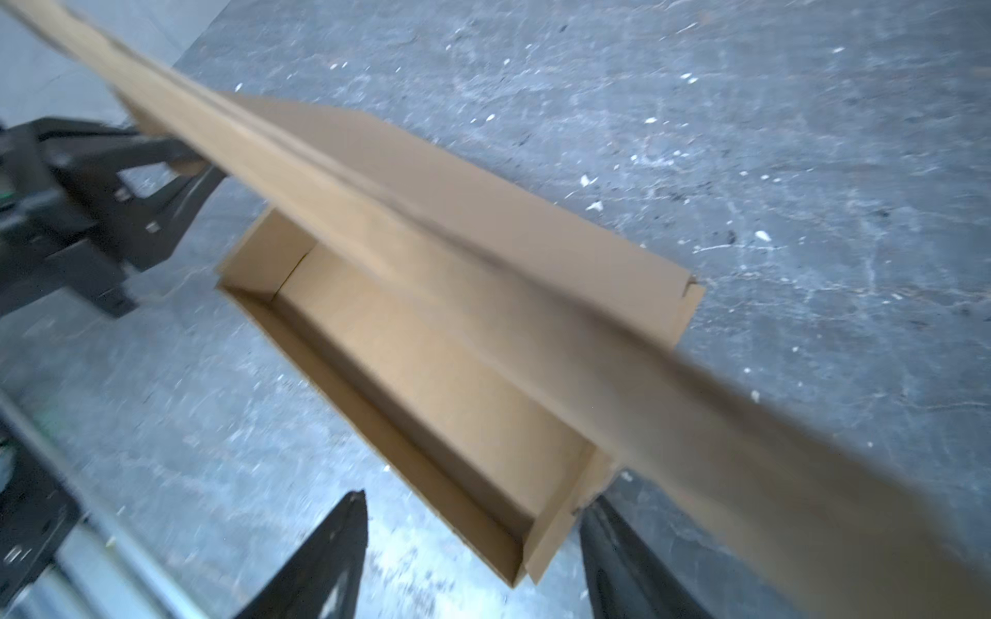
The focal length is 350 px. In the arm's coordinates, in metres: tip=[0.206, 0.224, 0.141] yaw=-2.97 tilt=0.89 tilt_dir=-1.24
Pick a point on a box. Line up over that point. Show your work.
Box: pixel (490, 458)
Going straight down, the gripper lands at: (519, 489)
Gap right in the image ≈ -0.017 m
Gap up in the image ≈ 0.016 m
Image right, in the arm's axes = (cos(yaw), sin(yaw)) = (cos(-2.97), sin(-2.97)) = (-0.985, -0.171)
Image up, in the arm's axes = (-sin(yaw), cos(yaw)) = (0.171, -0.985)
Move = gap right × image right + gap up × image up = -0.017 × (-0.985, -0.171) + 0.016 × (0.171, -0.985) = (0.019, -0.013) m
New position = tip + move = (0.206, 0.224) + (0.019, -0.013) = (0.225, 0.211) m
Length of the move = √(0.019² + (-0.013)²) = 0.023 m
Lined up already (within 0.02 m)? 0.023 ≥ 0.02, so no
